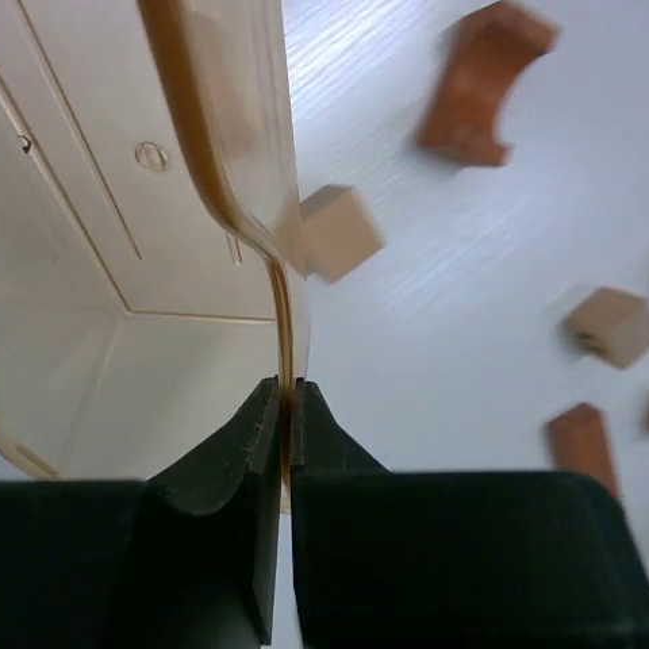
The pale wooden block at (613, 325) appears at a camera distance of 281mm.
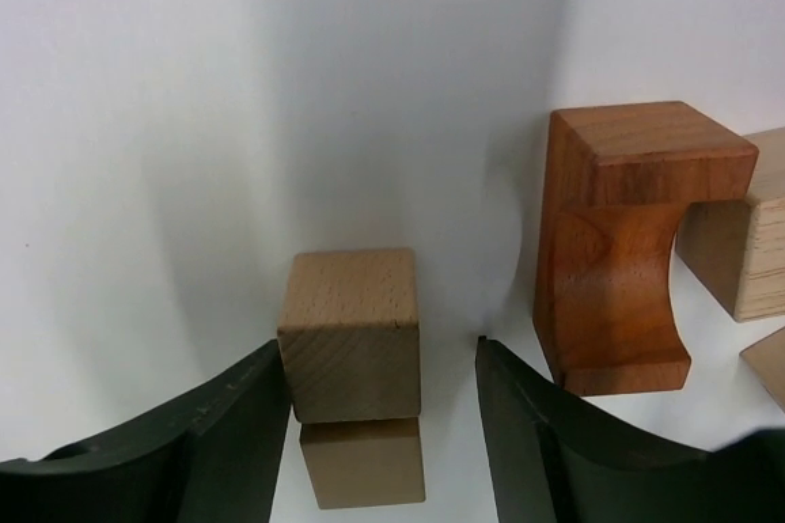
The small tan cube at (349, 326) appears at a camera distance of 110mm.
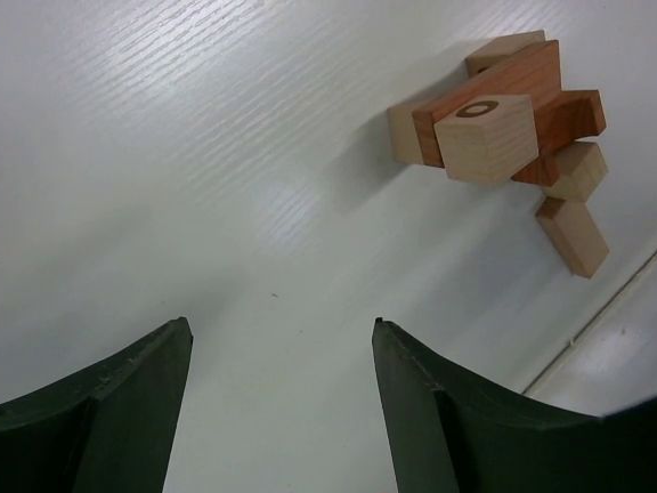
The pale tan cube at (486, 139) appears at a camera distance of 187mm.
